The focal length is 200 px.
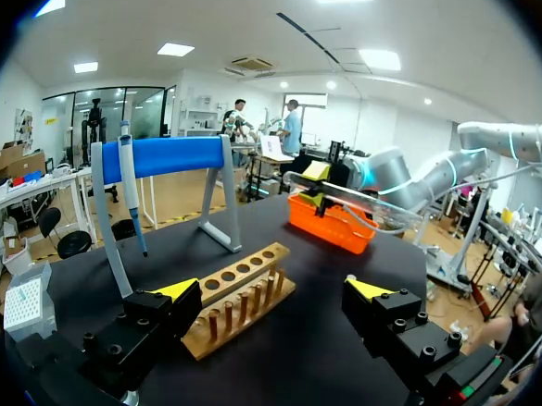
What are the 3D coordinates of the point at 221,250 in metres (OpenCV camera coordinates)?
(-0.122, 0.117, 0.471)

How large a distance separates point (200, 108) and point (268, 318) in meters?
4.985

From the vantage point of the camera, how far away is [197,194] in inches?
114.60

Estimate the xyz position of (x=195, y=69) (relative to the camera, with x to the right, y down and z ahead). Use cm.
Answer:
(-185.1, -329.4, 375.1)

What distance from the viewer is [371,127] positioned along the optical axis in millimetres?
4404

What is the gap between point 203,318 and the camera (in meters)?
0.262

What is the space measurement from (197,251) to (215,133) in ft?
16.201

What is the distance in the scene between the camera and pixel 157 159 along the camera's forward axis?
0.308 meters

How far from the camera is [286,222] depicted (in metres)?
0.665

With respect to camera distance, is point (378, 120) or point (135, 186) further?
point (378, 120)

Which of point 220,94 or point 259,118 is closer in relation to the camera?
point 220,94

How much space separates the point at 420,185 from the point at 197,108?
491.3 cm

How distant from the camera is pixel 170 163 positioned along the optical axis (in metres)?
0.329

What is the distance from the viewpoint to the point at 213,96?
4400 mm

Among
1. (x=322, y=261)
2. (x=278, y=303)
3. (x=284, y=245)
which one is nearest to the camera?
(x=278, y=303)

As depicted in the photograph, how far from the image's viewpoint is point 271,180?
293.6cm

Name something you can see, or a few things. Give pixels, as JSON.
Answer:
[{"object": "rack", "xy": [238, 295]}]

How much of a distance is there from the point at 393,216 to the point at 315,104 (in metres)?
6.112
